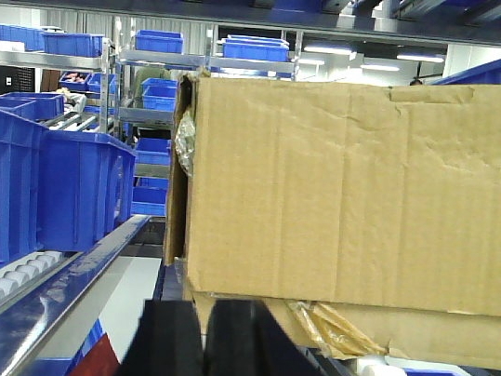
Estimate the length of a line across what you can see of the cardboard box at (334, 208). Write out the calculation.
Real size ~ 18.9 cm
Opposite edges: (331, 356), (338, 82)
Size in the image = sqrt((338 - 331)**2 + (356 - 82)**2) = 274 px
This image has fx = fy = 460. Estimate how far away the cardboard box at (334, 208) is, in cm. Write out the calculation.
Distance from the camera = focal length * real size / size in the image = 460 * 18.9 / 274 = 31.7 cm
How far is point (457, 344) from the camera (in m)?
0.32
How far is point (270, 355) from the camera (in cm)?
8.7
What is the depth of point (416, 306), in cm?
31.8
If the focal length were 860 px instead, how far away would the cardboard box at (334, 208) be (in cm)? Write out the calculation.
Distance from the camera = focal length * real size / size in the image = 860 * 18.9 / 274 = 59.3 cm
